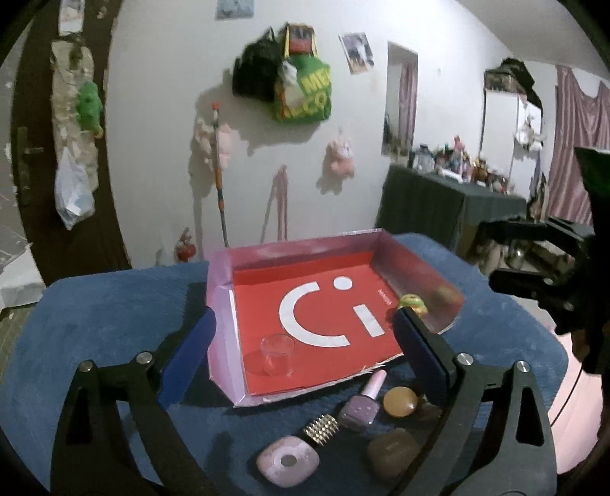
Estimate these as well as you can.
Question: What distance is point x=362, y=424 from the camera at?
Answer: Estimated at 17 centimeters.

Question: For this image, determine the depth of point x=305, y=262.
Answer: 40 centimeters.

Question: How far is point x=188, y=113 to point x=361, y=290?
Answer: Roughly 123 centimeters in a straight line.

